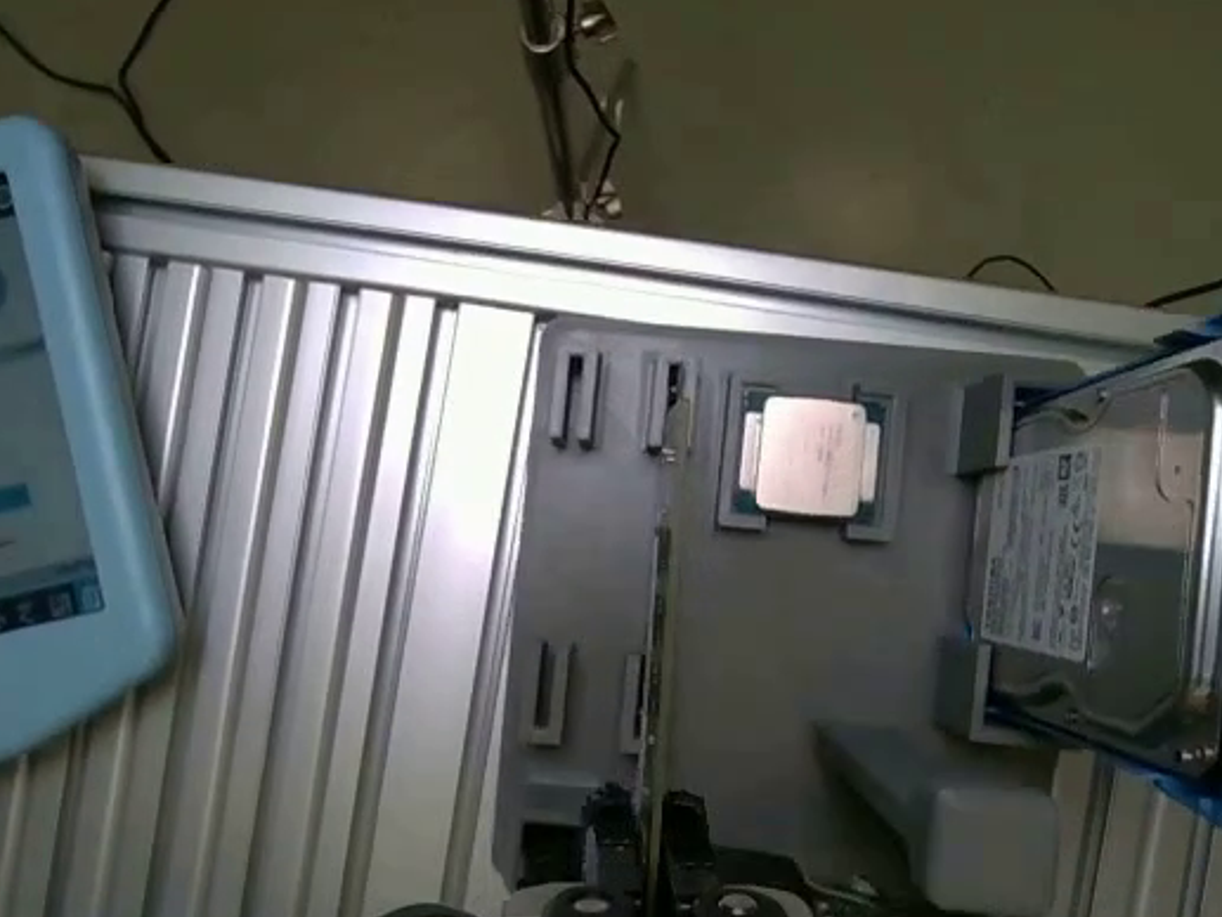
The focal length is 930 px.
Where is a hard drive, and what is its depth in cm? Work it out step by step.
Pixel: (1142, 566)
Edge pixels: (1128, 760), (1160, 357)
Size in pixels = √((1160 - 1128)² + (760 - 357)²) = 404 px
Actual size ≈ 9.8 cm
Depth = focal length · actual size / size in pixels = 930 · 9.8 / 404 = 22.6 cm
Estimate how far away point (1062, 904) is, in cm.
34.9
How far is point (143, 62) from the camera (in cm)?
128.1
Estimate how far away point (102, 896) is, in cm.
36.6
